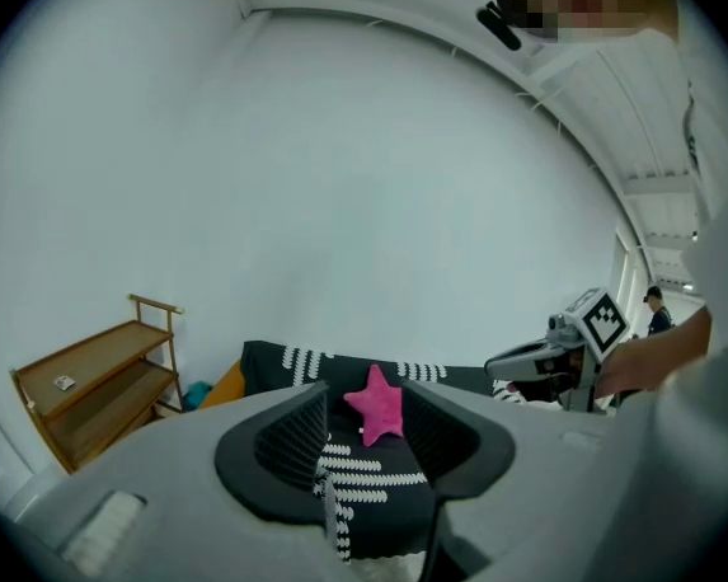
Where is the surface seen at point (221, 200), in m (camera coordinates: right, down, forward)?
(-0.699, -0.440, 0.771)

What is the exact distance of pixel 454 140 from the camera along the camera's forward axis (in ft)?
3.040

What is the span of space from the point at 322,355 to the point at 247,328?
1.327 feet

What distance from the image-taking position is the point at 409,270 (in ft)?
3.247

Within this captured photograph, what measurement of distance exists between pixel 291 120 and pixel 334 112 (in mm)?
230

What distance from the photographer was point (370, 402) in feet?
2.698

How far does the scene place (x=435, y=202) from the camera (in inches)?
37.94

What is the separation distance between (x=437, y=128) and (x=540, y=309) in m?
1.575

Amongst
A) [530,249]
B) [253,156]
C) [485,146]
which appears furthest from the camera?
[530,249]

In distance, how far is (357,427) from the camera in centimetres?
83.6

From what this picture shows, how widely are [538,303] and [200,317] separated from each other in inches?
90.46

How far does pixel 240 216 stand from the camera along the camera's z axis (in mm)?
805

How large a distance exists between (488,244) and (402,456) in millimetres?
1272

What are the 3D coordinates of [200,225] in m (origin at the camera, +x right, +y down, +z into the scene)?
(-0.814, -0.320, 0.766)

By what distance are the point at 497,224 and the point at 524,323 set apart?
2.652 feet

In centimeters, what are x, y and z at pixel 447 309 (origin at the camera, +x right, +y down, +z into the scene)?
(49.1, 10.9, 106.4)

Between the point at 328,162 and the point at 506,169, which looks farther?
the point at 506,169

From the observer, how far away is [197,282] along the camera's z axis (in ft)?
2.637

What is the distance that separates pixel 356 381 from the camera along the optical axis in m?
0.924

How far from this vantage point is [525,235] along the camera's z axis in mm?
1111

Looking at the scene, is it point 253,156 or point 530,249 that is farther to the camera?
point 530,249

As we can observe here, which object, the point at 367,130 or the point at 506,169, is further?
the point at 506,169

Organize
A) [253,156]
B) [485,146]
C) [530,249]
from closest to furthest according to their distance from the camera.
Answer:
1. [253,156]
2. [485,146]
3. [530,249]
